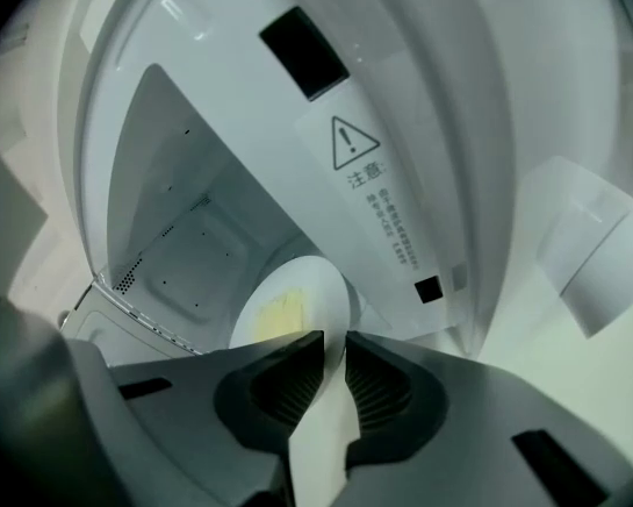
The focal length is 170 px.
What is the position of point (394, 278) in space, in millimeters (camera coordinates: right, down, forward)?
(34, 11, 73)

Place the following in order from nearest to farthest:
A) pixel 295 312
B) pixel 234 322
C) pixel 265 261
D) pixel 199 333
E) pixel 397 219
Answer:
pixel 397 219 < pixel 295 312 < pixel 199 333 < pixel 234 322 < pixel 265 261

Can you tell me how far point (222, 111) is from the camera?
0.037m

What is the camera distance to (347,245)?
0.064 metres

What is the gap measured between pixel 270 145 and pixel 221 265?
372mm

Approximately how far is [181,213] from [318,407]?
38.4cm

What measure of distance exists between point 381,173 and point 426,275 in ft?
0.171

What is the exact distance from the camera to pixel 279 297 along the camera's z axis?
0.550ft

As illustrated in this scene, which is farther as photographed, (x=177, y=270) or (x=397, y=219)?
(x=177, y=270)

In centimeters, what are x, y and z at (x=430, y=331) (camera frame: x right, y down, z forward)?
(8.8, 6.3, 11.5)

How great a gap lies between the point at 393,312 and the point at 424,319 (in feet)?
0.091

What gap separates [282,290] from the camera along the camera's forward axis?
16.9cm

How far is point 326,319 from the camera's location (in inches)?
5.10

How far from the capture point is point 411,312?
3.68 inches

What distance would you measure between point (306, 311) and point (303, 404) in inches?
2.81

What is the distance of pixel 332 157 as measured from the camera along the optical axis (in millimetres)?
43

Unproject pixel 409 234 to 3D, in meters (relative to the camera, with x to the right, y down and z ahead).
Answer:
(0.033, -0.007, 0.057)

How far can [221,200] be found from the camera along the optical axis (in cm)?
36.1

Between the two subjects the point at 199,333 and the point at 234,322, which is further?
the point at 234,322

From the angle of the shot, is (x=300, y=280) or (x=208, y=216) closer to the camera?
(x=300, y=280)

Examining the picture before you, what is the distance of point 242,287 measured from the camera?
0.345 m

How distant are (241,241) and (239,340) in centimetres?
27.7

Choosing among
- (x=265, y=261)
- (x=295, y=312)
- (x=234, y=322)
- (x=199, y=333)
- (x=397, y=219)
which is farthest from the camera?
(x=265, y=261)
